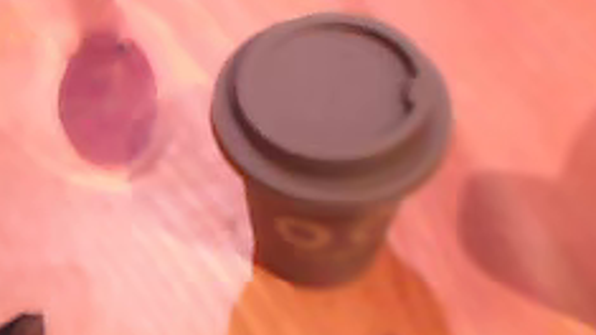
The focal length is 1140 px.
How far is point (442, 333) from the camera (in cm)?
19.1
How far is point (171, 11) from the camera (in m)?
0.23
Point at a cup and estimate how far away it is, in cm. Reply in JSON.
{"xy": [330, 110], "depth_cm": 16.7}
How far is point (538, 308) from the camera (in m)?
0.20
